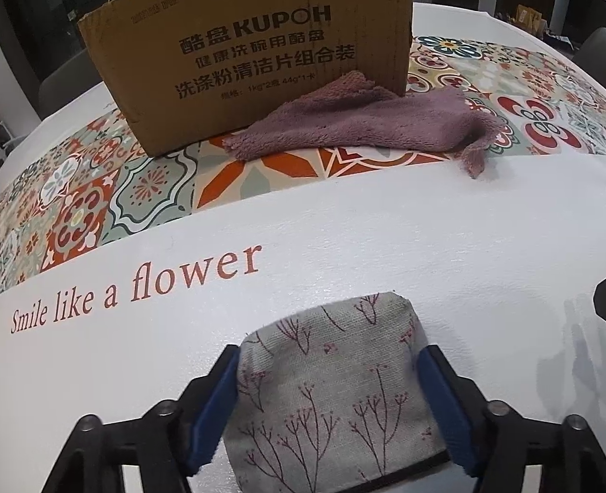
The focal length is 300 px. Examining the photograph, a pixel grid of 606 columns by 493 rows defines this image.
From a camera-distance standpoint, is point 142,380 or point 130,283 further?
point 130,283

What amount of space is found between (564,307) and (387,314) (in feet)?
0.379

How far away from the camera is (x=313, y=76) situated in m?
0.202

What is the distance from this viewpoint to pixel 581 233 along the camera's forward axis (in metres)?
0.137

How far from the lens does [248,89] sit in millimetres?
204

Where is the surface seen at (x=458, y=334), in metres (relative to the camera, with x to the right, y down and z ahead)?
(0.074, 0.041, 0.123)

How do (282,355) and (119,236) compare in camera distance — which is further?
(119,236)

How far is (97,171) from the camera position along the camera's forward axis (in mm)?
260

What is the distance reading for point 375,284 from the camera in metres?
0.145

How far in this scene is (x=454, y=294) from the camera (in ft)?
0.440

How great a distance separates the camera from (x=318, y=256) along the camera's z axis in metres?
0.158

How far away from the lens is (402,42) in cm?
17.9

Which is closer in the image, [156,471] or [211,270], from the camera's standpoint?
[156,471]

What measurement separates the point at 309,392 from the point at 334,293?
56 mm

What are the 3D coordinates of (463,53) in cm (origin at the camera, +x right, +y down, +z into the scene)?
(21.0, -27.4, 30.1)

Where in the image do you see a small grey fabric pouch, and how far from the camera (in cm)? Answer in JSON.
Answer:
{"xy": [335, 403], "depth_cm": 9.6}

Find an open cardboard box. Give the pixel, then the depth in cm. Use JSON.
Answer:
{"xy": [257, 46], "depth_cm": 17.3}

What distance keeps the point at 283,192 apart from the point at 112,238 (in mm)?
140

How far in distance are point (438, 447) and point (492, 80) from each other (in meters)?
0.360

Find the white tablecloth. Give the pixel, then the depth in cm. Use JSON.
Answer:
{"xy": [430, 245], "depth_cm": 15.1}

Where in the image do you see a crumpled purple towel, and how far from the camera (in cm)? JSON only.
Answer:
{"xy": [363, 124], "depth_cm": 19.5}
